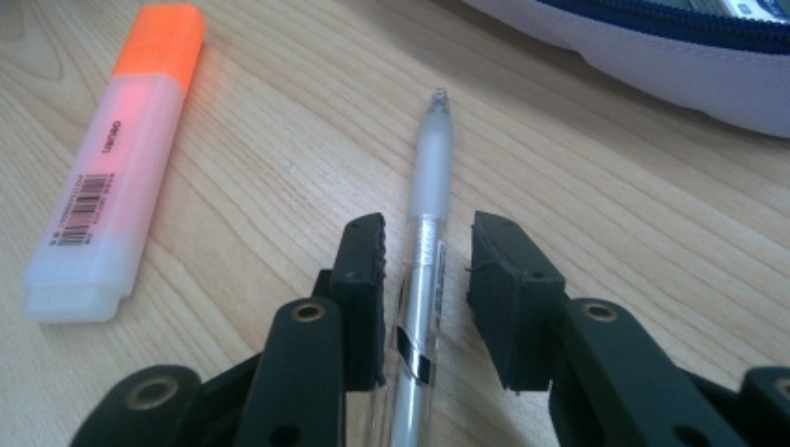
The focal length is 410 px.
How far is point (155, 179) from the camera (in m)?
0.124
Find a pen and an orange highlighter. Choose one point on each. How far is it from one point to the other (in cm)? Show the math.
Pen: pixel (416, 332), depth ≈ 9.7 cm
Orange highlighter: pixel (81, 274), depth ≈ 10.2 cm
Gap across the image ≈ 8.6 cm
Depth gap = 10.2 − 9.7 = 0.5 cm
Total distance = √(gap across the image² + depth gap²) = √(8.6² + 0.5²) = 8.6 cm
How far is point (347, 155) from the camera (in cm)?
13.6
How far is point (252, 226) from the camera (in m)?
0.124
